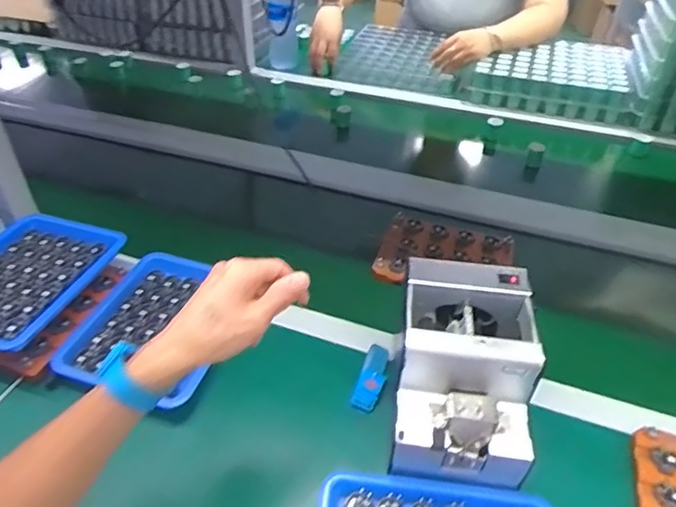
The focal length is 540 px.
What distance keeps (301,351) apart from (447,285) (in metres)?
0.271

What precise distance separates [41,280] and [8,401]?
0.165 meters

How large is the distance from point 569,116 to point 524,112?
0.100 metres

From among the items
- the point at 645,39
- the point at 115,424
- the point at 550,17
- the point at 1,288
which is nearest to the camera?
the point at 115,424

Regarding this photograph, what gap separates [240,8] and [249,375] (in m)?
1.056

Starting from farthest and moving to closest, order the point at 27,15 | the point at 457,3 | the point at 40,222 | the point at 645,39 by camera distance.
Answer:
1. the point at 27,15
2. the point at 457,3
3. the point at 645,39
4. the point at 40,222

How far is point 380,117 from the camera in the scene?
4.656 ft

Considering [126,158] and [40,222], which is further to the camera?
[126,158]

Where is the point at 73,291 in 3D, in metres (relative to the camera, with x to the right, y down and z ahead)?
(-0.338, 0.048, 0.674)

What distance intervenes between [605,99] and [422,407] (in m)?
0.967

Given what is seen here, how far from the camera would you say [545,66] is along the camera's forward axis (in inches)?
50.32

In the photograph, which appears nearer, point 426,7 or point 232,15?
point 232,15

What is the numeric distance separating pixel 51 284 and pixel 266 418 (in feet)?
1.106

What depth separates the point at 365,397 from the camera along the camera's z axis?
2.001 feet

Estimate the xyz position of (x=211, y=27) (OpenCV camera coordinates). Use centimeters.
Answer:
(-35.1, -63.0, 148.2)

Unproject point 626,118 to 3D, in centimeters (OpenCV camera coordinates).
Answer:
(62.7, -29.3, 118.6)

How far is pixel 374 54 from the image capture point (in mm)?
1494

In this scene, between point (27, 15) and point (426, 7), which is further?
point (27, 15)

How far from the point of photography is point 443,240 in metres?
0.861

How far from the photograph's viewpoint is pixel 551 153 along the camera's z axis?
1309 mm

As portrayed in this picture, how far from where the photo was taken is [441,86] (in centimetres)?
130.4

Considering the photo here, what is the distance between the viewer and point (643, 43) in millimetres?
1252

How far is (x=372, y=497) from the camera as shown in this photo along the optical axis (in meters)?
0.512
